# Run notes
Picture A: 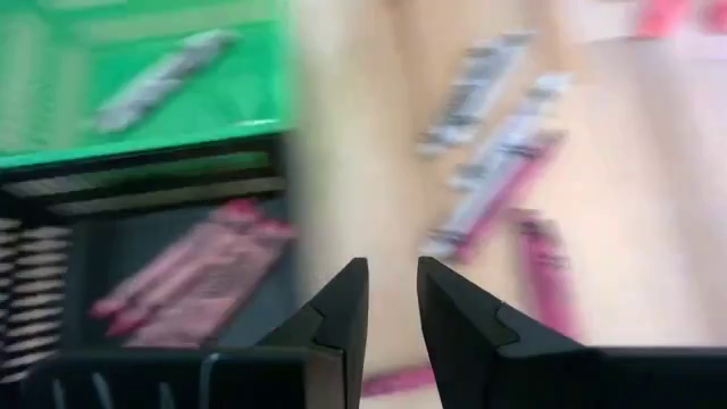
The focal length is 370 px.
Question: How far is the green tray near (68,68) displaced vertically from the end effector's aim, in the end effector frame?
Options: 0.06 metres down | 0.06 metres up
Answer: 0.06 metres up

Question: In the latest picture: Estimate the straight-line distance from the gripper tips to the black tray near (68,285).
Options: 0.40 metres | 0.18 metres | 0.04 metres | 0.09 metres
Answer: 0.18 metres

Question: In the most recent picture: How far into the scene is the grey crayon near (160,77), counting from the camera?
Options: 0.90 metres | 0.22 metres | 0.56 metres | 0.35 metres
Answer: 0.22 metres

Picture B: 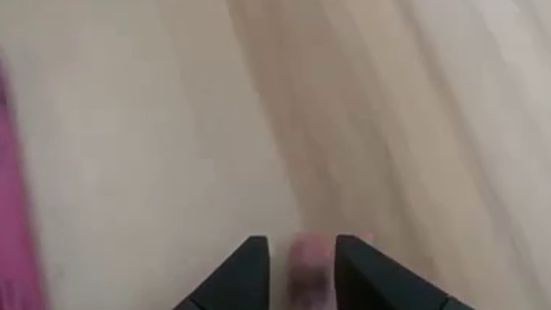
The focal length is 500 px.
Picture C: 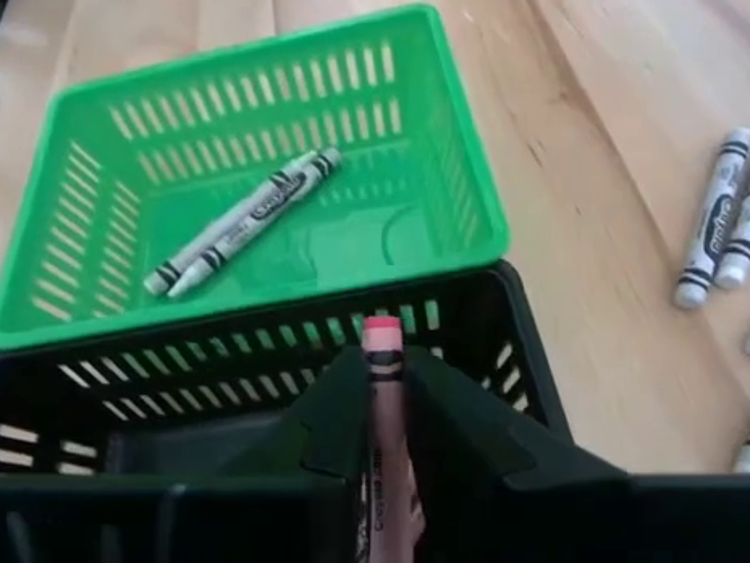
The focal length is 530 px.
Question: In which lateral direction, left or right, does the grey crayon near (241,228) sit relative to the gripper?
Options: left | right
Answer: left

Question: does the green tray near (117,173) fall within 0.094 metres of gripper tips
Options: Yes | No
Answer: No

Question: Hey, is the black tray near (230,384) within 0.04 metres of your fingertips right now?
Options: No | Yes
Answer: No

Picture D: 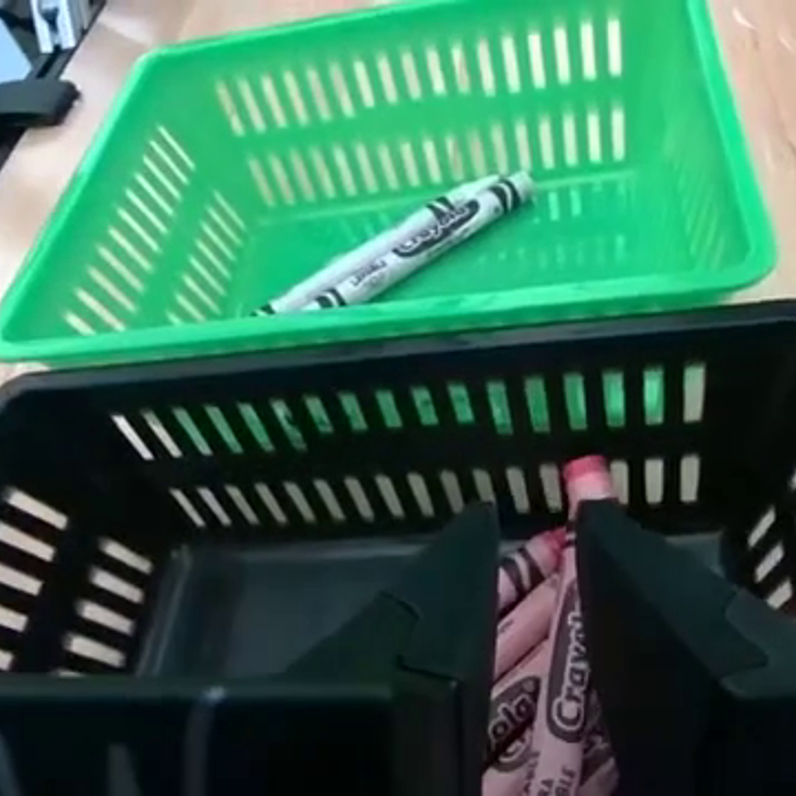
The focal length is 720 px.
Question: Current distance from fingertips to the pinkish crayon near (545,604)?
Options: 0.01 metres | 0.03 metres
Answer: 0.03 metres

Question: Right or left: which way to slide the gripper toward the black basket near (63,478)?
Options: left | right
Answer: left

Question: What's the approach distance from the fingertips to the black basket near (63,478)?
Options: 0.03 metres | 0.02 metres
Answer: 0.03 metres

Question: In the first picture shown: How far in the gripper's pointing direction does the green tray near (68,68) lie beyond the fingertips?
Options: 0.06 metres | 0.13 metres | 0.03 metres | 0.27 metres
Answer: 0.13 metres

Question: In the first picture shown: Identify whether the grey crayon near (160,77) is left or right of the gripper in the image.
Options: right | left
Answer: left

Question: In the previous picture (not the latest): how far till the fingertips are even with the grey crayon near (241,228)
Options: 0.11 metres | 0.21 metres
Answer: 0.11 metres

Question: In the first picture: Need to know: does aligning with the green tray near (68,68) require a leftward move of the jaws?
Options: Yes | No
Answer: Yes

